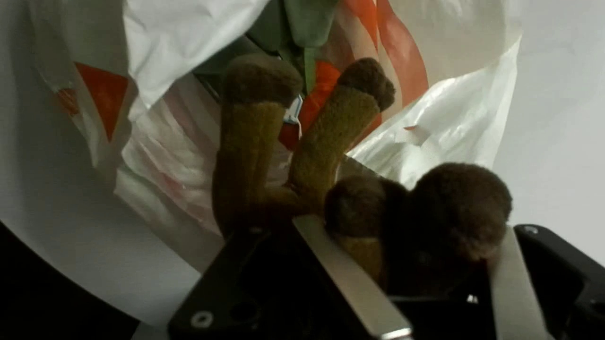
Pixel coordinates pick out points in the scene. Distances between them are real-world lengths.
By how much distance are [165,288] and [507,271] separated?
62.1 cm

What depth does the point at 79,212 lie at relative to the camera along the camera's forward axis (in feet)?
1.722

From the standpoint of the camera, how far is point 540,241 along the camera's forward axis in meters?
0.109

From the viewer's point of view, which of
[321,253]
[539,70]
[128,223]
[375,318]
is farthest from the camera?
[128,223]

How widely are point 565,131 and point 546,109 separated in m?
0.031

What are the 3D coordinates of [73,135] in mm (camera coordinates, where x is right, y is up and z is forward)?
(-294, 46, 440)

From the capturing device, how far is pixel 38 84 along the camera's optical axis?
1.324 ft

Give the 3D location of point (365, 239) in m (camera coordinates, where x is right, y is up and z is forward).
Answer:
(0.019, -0.021, 0.106)

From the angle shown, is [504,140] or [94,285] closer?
[504,140]

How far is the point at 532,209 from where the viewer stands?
379 mm

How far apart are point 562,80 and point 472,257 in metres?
0.295

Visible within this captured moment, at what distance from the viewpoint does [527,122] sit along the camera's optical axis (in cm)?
32.7

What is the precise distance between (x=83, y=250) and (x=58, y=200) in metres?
0.111

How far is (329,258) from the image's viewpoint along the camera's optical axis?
0.101 metres

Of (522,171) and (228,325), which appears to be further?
(522,171)

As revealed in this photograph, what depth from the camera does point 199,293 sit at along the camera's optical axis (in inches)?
3.51

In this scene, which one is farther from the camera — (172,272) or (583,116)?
(172,272)

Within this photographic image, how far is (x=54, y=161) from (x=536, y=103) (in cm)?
57.3

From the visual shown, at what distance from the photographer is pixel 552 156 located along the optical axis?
13.47 inches

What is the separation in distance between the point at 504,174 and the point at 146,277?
0.564 m

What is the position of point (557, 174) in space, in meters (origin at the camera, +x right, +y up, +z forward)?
(0.257, -0.003, 0.352)

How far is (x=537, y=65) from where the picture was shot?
11.80 inches

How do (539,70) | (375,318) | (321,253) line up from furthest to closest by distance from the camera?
(539,70) → (321,253) → (375,318)
